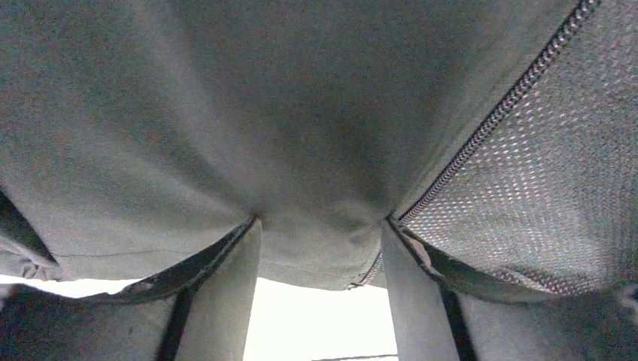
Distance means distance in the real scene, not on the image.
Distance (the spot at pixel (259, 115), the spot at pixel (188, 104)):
2.0 centimetres.
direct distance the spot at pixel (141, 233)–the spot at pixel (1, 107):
6.5 centimetres.
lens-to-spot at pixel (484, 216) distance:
13.0 centimetres.
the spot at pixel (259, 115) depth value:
9.4 centimetres.
